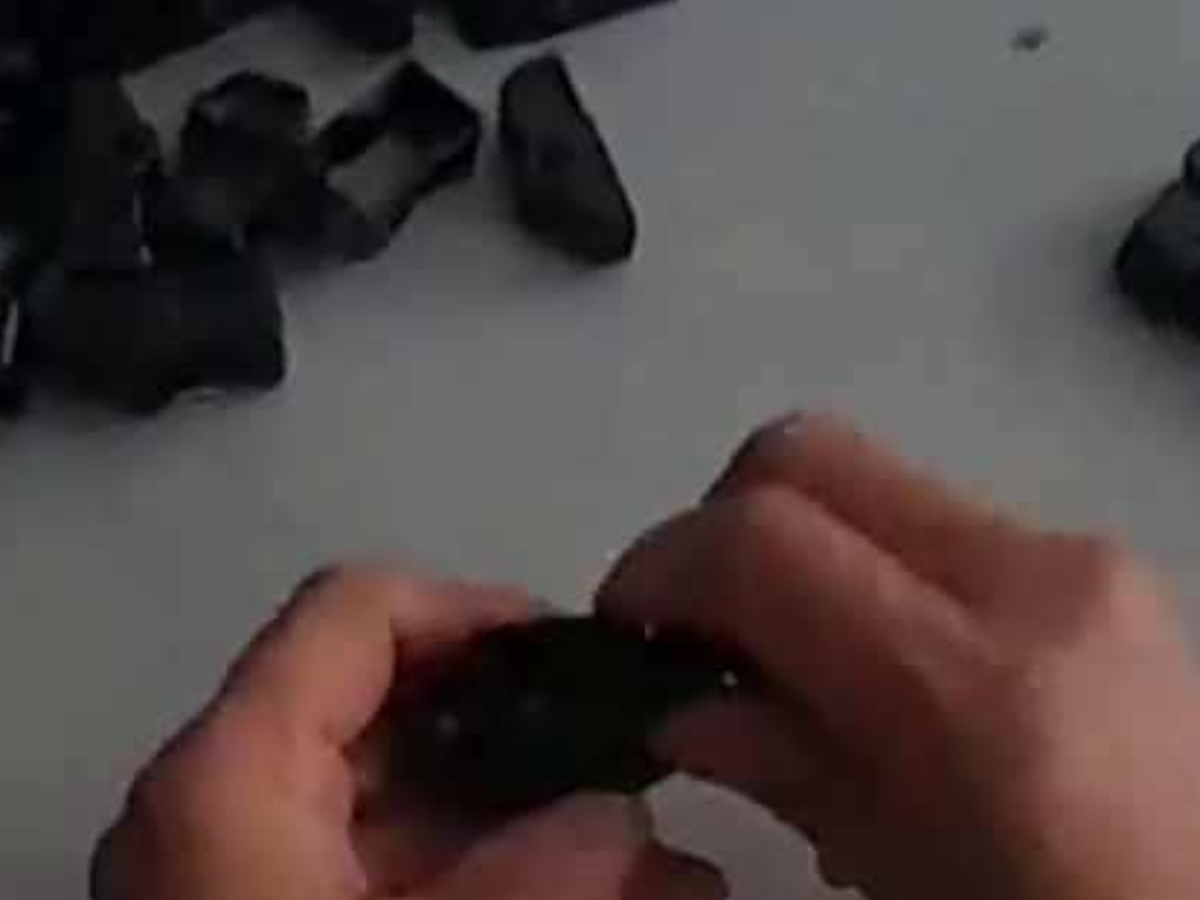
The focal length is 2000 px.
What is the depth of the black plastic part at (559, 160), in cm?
41.4
